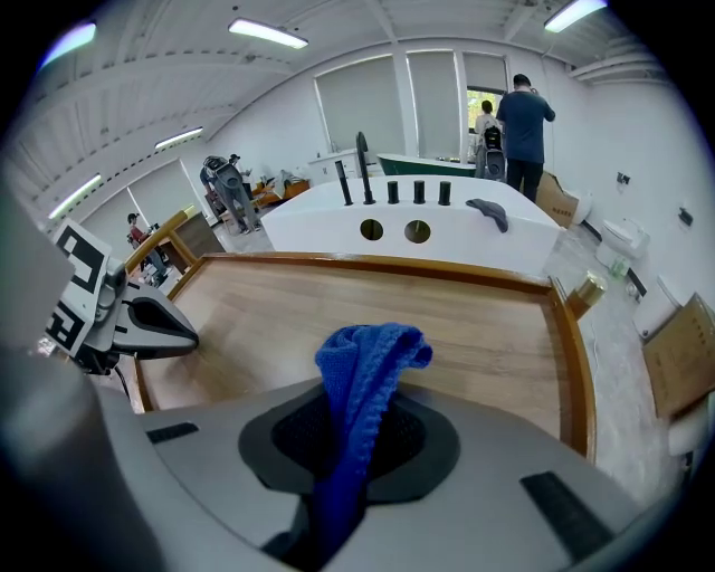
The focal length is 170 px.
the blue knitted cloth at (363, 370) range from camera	76 millimetres
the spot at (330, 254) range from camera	202 millimetres
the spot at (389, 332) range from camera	86 millimetres
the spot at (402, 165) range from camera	1741 millimetres
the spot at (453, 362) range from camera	105 millimetres
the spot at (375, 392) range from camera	70 millimetres
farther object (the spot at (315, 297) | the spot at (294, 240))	the spot at (294, 240)
